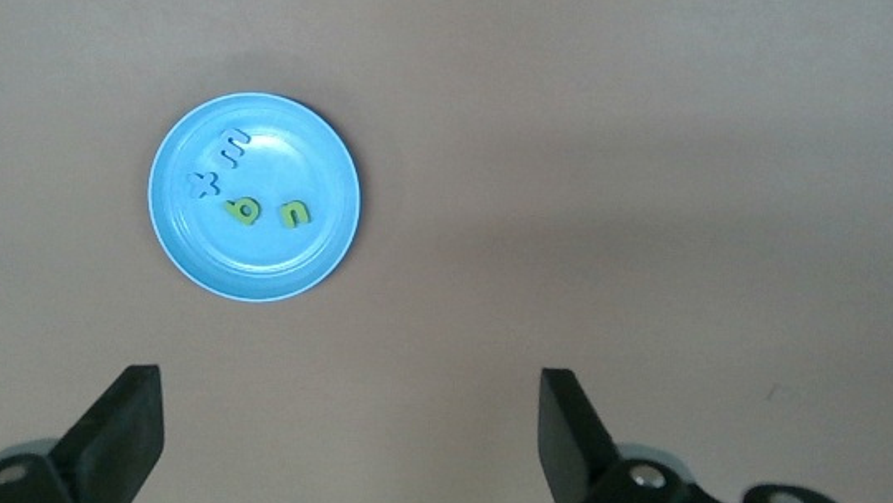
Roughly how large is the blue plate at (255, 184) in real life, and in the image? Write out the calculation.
Physical span ≈ 19.8 cm
Edges: (149, 196), (359, 196)
Apparent span = 359 - 149 = 210 px
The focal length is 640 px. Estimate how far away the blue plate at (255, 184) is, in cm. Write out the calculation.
Distance from the camera = focal length * physical span / apparent span = 640 * 19.8 / 210 = 60.3 cm
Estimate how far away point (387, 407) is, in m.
0.651
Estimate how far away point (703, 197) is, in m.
0.620
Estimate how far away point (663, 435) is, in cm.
65.3
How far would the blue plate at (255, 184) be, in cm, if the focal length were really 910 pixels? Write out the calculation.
Distance from the camera = focal length * physical span / apparent span = 910 * 19.8 / 210 = 85.8 cm
